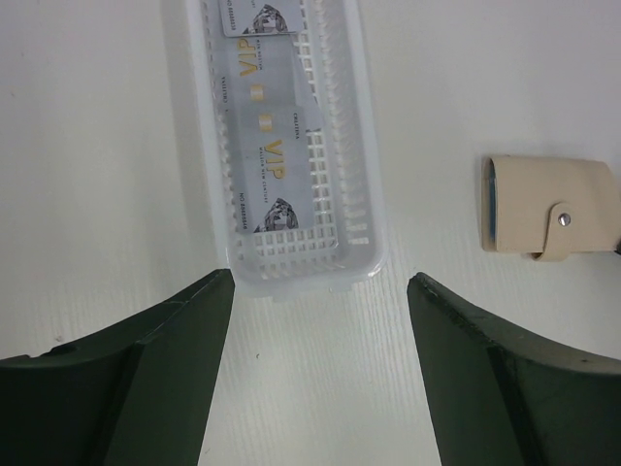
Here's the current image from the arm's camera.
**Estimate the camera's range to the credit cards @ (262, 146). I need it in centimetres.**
around 26.2cm

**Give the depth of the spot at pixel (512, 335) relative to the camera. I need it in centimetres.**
around 8.8cm

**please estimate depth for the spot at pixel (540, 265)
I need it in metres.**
around 0.311m

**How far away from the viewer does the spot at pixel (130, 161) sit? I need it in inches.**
around 9.9in

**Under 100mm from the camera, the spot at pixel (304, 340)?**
no

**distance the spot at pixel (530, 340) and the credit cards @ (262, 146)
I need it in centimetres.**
around 21.4cm

